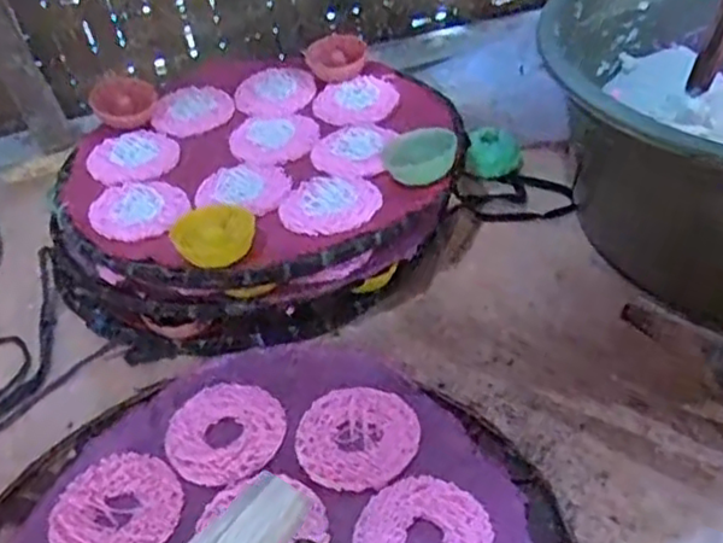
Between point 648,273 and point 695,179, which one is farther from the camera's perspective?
point 648,273

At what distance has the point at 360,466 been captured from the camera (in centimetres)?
50.0

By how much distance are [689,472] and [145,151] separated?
51.8cm

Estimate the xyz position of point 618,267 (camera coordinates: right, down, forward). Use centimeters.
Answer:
(21.3, -0.3, 63.8)

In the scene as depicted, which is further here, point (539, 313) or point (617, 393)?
point (539, 313)

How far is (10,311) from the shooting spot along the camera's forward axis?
0.66 m

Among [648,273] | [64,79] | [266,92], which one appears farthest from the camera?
[64,79]

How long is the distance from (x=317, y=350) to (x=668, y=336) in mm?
245

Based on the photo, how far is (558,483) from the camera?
492 mm

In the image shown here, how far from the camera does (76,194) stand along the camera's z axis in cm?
65.7

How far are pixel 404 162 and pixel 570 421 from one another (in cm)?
23.9

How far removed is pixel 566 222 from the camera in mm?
696

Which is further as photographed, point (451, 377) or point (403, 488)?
point (451, 377)

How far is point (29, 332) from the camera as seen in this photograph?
0.64m

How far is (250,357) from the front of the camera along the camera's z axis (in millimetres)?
577

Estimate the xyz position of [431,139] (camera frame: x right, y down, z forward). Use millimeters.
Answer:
(57, -107, 622)

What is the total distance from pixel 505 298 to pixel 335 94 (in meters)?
0.27

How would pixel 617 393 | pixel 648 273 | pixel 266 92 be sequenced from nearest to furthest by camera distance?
pixel 617 393 < pixel 648 273 < pixel 266 92

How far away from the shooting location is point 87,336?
2.075 feet

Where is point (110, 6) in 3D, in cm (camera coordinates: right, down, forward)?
(-30.9, -32.5, 94.7)

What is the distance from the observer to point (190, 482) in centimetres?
50.5

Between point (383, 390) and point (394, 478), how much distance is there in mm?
72

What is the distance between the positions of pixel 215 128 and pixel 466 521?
43.9 cm
